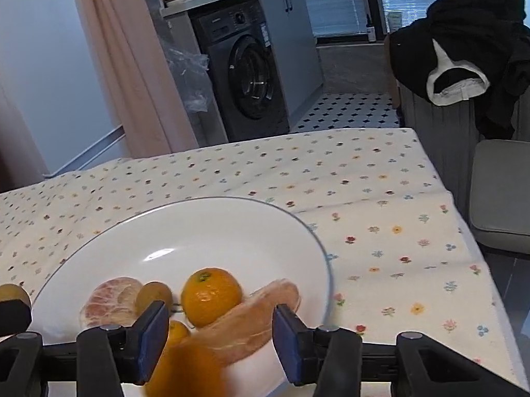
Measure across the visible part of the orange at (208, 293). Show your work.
Real size ≈ 3.7 cm
Edges: (184, 311), (233, 277)
Size in pixels = √((233 - 184)² + (311 - 277)²) = 60 px
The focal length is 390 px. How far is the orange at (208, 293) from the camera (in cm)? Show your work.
Distance = focal length × real size / size in pixels = 390 × 3.7 / 60 = 24.1 cm
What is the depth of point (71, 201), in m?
0.48
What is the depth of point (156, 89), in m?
1.26
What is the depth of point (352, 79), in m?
2.47
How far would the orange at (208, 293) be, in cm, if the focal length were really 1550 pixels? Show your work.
Distance = focal length × real size / size in pixels = 1550 × 3.7 / 60 = 95.6 cm
